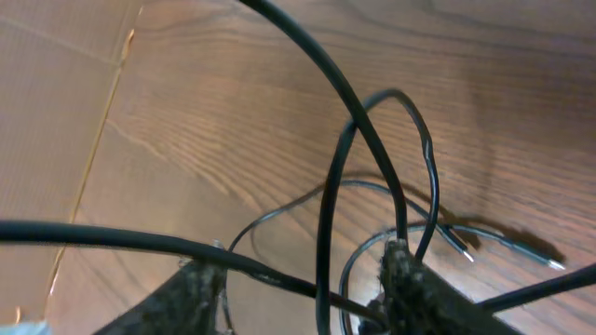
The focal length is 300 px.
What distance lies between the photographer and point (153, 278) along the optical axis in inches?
17.45

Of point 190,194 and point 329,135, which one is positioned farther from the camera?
point 190,194

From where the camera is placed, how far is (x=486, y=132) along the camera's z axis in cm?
22.2

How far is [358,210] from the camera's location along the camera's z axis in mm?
271

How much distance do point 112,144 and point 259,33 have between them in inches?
16.15

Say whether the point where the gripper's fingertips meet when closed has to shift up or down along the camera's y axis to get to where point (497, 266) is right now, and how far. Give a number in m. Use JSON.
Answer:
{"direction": "down", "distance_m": 0.034}

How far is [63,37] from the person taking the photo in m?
0.567

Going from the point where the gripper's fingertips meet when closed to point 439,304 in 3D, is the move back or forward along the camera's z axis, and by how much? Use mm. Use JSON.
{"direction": "back", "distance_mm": 34}

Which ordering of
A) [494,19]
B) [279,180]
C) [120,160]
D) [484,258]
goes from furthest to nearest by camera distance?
1. [120,160]
2. [279,180]
3. [494,19]
4. [484,258]

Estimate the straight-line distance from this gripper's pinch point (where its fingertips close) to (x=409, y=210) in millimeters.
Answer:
176

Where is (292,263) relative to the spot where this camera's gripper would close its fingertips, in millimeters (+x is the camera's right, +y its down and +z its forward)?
(-2, 63, 208)

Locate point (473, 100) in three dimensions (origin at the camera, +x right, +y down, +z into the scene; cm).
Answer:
(13.7, -5.0, 23.0)

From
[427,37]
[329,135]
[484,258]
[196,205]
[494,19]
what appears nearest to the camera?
[484,258]

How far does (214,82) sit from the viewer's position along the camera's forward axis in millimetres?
436

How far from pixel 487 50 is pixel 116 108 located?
657 millimetres

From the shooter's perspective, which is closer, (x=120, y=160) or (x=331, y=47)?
(x=331, y=47)

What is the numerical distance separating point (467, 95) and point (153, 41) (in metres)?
0.570

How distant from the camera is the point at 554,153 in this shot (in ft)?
0.644

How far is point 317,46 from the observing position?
12.62 inches

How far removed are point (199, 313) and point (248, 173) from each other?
28.6 centimetres

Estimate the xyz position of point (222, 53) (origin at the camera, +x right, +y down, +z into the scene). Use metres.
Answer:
(-0.106, -0.164, 0.438)

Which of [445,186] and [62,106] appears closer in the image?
[445,186]

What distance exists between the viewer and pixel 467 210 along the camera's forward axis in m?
0.221

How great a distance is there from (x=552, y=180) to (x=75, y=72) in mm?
754

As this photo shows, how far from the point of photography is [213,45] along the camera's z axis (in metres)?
0.455

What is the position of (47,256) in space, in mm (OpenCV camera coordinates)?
(-543, 198, 655)

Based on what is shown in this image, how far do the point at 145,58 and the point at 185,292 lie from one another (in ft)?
2.076
